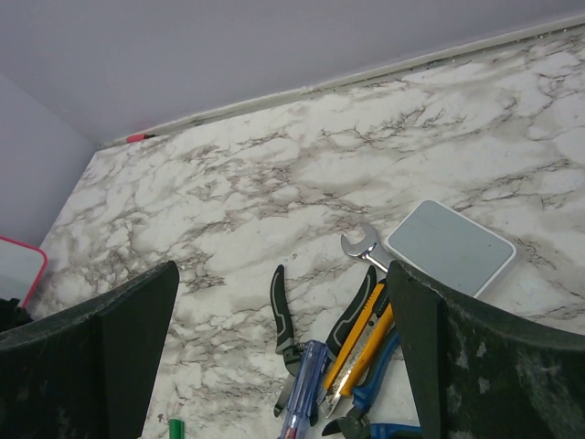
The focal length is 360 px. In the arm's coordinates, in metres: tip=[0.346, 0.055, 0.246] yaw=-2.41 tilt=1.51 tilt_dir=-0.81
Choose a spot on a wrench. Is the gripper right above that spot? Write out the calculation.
Wrench: at (368, 251)
Going straight down, the gripper lands at: (406, 382)
Offset right in the image ~ -0.012 m
Offset up in the image ~ 0.135 m
Image right, in the arm's axes = (cos(yaw), sin(yaw)) = (cos(-2.41), sin(-2.41)) = (-0.744, -0.668)
Image up, in the arm's axes = (-sin(yaw), cos(yaw)) = (0.668, -0.744)
Move = offset right * image right + offset up * image up = -0.012 * (-0.744, -0.668) + 0.135 * (0.668, -0.744) = (0.099, -0.092) m
Target = tip + move = (0.346, 0.055) + (0.099, -0.092) = (0.445, -0.037) m
Length of the move = sqrt(0.099**2 + (-0.092)**2) = 0.135 m
Lined up (within 0.02 m)? 0.135 >= 0.02, so no
